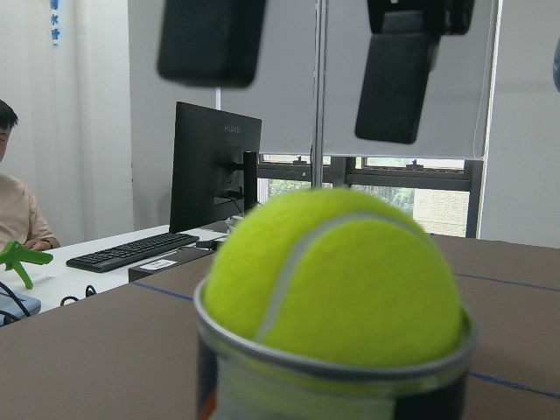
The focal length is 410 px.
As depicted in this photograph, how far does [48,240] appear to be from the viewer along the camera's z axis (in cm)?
164.0

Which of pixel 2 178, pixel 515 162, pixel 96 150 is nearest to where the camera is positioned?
pixel 2 178

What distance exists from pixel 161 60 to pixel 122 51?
2275mm

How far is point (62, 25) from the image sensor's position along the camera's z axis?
2.193 meters

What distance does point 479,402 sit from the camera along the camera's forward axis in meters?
0.414

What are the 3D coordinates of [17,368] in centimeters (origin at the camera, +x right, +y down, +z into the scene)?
(-29.1, 17.5, 44.9)

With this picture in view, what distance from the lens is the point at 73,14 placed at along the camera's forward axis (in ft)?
7.269

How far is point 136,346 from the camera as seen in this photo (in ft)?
1.661

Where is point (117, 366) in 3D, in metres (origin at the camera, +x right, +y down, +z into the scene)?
(-0.184, 0.175, 0.460)

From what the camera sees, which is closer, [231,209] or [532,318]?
[532,318]

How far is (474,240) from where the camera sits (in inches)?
45.56

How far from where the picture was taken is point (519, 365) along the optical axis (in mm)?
488

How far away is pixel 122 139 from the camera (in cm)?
226.8

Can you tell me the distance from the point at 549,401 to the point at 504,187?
1.987m

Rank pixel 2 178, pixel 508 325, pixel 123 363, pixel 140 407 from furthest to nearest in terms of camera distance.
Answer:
pixel 2 178 > pixel 508 325 > pixel 123 363 > pixel 140 407

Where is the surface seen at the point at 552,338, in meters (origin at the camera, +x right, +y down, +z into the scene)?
(0.379, 0.176, 0.562)

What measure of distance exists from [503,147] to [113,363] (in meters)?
2.215

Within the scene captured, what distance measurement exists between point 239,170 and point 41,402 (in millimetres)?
920

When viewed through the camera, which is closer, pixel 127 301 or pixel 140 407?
pixel 140 407

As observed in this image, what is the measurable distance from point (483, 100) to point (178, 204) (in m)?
1.914

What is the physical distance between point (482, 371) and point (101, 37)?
2.427 metres

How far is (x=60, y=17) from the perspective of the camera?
2.180m

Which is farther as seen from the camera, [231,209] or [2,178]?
[2,178]
